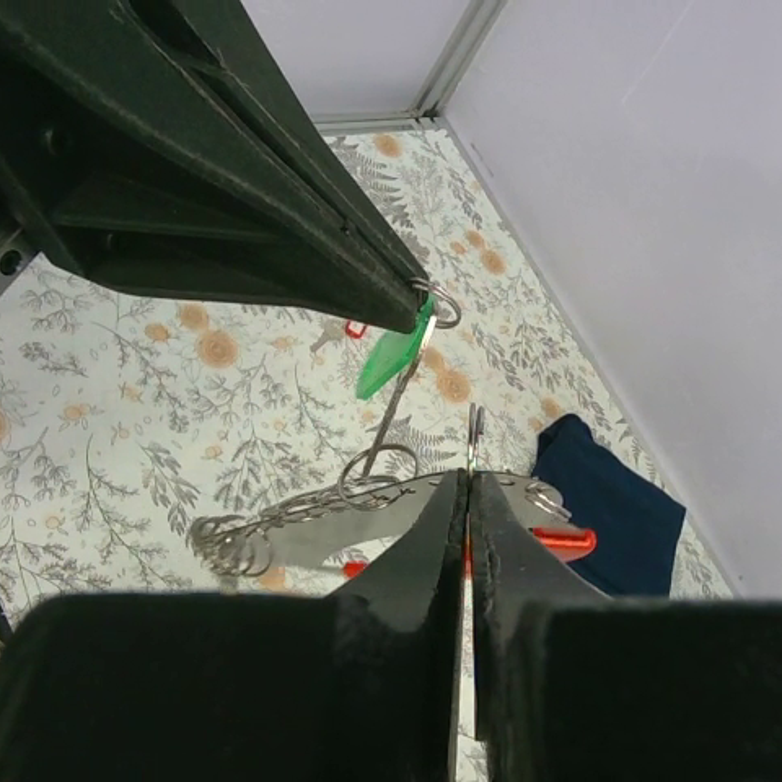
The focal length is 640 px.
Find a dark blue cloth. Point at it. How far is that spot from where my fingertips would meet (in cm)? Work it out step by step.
Where the fingertips would meet: pixel (470, 478), depth ≈ 14.9 cm
Dark blue cloth: pixel (636, 520), depth ≈ 76.9 cm
Forward = object depth - fingertip depth = 76.9 - 14.9 = 62.0 cm
Right of the fingertips ≈ 19.7 cm
Down from the fingertips ≈ 12.9 cm
Straight-line distance = √(forward² + right² + down²) = √(62.0² + 19.7² + 12.9²) = 66.3 cm
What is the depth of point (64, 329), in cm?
55.6
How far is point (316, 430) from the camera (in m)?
0.639
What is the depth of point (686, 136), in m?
0.723
